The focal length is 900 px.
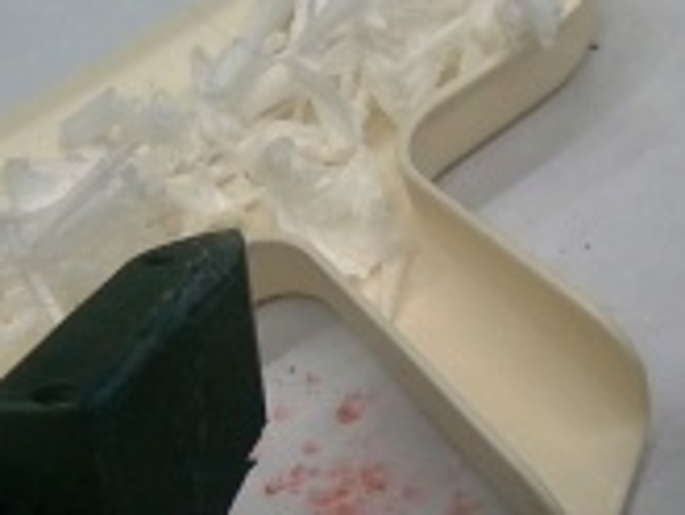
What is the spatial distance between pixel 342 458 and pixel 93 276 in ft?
0.187

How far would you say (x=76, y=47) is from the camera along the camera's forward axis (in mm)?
261

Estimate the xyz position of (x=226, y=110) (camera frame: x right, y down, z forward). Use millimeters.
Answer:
(-23, -30, 199)

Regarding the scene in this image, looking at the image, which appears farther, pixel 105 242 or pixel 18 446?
pixel 105 242

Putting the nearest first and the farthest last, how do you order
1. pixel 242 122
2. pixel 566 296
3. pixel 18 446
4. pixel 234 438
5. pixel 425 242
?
1. pixel 18 446
2. pixel 234 438
3. pixel 566 296
4. pixel 425 242
5. pixel 242 122

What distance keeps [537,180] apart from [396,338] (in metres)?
0.053

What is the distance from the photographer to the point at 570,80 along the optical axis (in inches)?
7.83

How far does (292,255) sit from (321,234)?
0.037ft

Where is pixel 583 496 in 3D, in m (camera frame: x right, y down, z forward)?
(0.038, 0.038, 0.137)

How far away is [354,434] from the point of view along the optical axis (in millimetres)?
158

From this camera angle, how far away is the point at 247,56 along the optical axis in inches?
7.95

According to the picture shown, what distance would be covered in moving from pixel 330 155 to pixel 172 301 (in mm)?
102

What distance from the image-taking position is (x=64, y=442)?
7.5 cm

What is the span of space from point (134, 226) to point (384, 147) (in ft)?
0.164

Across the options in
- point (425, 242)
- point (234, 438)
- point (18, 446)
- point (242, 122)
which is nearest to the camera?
point (18, 446)

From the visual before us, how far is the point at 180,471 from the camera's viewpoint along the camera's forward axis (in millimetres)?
89

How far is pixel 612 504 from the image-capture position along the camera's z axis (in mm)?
135

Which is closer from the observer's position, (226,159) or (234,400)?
(234,400)

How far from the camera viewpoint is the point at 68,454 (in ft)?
0.248

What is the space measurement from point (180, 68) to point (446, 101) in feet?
0.290

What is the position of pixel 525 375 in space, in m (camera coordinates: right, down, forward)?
(0.032, 0.021, 0.155)

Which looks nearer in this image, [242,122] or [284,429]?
[284,429]

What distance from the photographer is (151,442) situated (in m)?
0.084
